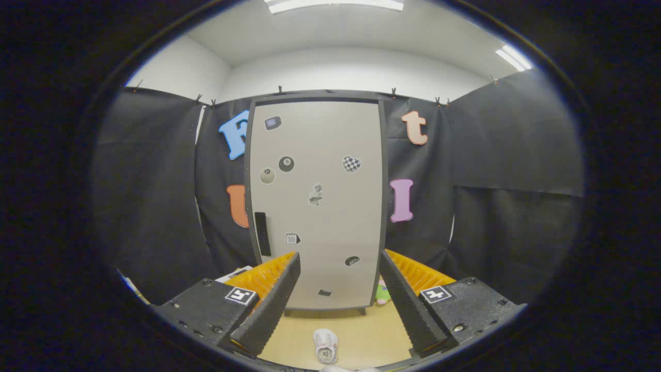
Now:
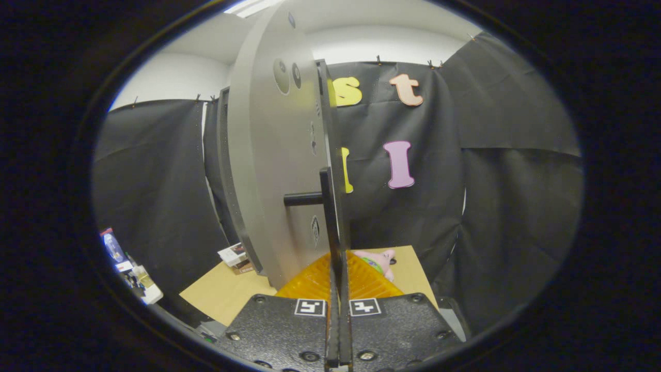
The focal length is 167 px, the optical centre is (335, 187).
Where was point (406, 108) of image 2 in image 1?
[412, 147]
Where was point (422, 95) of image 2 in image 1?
[427, 134]
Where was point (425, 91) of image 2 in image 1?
[430, 130]
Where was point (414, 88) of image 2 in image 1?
[421, 126]
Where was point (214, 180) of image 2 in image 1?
[203, 197]
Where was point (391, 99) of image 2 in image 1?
[401, 136]
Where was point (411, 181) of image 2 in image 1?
[410, 215]
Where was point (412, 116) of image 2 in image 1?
[417, 155]
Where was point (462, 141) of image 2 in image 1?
[455, 179]
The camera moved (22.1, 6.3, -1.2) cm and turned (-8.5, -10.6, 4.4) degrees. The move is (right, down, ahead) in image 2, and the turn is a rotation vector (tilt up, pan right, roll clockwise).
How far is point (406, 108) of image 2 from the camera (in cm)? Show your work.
In image 1: (412, 147)
Lens distortion: too large to triangulate
Depth ≈ 84.8 cm
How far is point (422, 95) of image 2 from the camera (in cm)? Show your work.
In image 1: (427, 134)
Lens distortion: too large to triangulate
Depth ≈ 79.5 cm
